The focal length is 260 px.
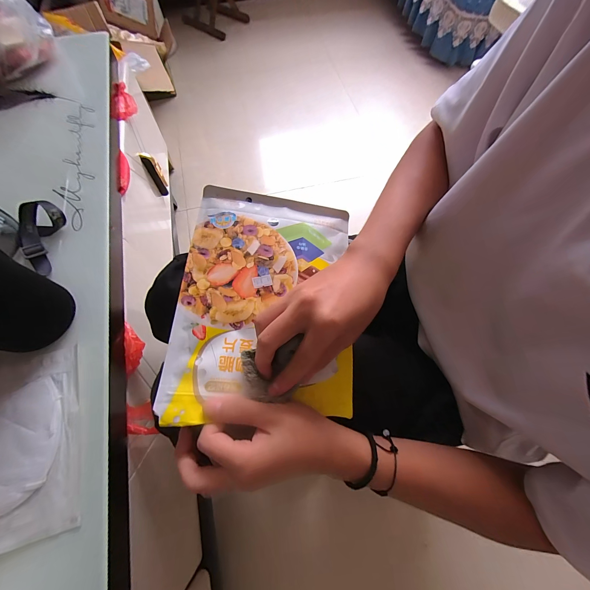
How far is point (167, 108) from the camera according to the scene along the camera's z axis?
115.9 centimetres

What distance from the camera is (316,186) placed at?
1.521m

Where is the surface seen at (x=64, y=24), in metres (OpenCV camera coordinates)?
(-0.695, -0.815, 0.799)

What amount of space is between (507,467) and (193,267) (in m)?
0.397

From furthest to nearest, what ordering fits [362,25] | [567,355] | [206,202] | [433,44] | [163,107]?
[362,25] > [433,44] > [163,107] > [206,202] > [567,355]

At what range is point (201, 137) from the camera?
1241 millimetres

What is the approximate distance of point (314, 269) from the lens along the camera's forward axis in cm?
30.0

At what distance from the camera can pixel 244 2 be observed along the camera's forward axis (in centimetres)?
147.3

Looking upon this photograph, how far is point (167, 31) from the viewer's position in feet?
3.722

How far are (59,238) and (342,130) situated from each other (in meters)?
1.424

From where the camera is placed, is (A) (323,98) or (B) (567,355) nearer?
(B) (567,355)

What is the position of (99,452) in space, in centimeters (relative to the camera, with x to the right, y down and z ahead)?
(-22.4, 18.0, 30.3)

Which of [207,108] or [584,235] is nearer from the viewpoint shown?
[584,235]

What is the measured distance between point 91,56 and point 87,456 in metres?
0.831

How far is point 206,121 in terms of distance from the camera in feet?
4.080

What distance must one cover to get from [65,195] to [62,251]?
115 millimetres

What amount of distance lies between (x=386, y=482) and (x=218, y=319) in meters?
0.216

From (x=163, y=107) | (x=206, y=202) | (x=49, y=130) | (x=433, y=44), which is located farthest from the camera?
(x=433, y=44)

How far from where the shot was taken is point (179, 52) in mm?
1195

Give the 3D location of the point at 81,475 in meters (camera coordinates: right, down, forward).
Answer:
(-0.231, 0.195, 0.287)

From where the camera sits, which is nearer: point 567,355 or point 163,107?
point 567,355

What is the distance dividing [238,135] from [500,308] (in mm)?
1402

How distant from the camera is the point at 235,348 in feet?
0.851
